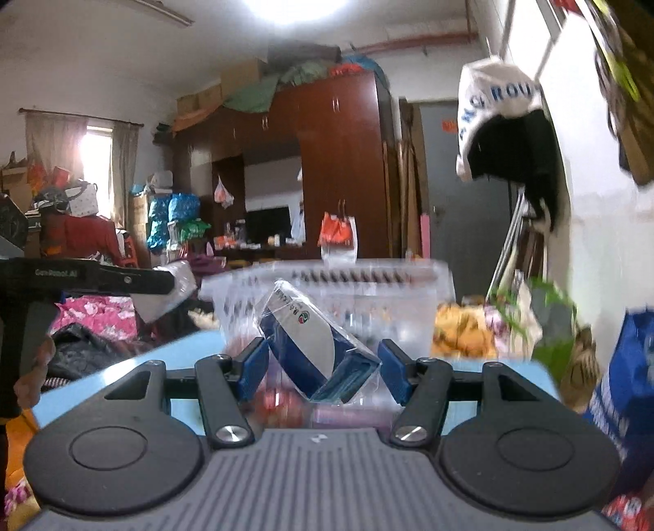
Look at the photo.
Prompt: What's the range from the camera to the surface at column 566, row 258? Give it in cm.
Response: About 99.6 cm

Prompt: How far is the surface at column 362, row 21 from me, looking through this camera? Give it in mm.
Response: About 2430 mm

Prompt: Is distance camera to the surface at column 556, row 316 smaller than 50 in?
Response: Yes

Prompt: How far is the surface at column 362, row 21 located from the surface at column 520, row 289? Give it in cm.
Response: About 322.1 cm

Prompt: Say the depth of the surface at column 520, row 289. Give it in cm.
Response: About 77.0 cm

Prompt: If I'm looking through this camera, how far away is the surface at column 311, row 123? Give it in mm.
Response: About 2626 mm

